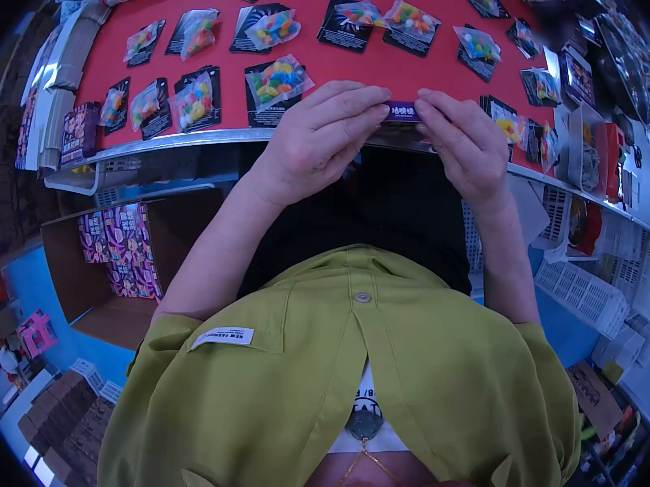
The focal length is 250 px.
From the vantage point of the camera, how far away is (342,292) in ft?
0.65

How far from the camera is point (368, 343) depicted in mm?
160

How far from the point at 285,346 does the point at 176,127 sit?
0.30 m

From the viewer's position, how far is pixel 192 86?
9.65 inches

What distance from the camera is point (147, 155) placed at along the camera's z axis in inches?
23.40

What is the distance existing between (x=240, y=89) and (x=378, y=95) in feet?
0.62

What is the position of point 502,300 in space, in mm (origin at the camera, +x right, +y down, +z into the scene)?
(211, 69, 238)

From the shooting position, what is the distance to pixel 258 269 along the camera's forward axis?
311mm

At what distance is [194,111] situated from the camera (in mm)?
254

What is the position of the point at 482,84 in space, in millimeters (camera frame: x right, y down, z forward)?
(212, -218, 237)

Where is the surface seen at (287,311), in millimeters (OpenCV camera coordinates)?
(-28, 50, 178)

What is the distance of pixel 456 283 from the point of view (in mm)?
350

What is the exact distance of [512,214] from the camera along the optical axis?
208mm

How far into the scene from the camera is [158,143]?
0.26m

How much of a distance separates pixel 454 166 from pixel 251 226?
0.19 meters
